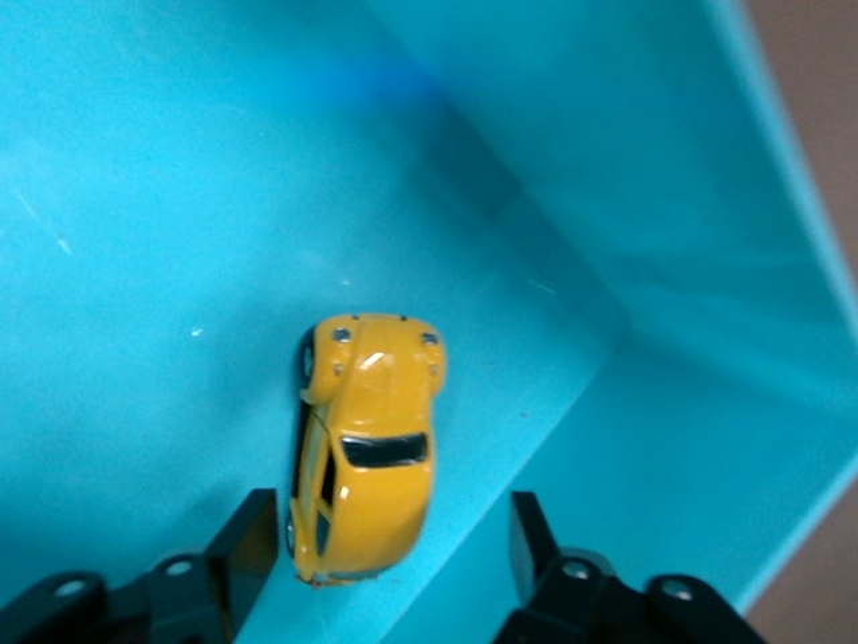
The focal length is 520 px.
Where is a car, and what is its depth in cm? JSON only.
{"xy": [365, 443], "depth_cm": 15.0}
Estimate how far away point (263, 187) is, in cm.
16.7
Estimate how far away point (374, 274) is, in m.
0.193
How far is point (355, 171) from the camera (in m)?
0.178
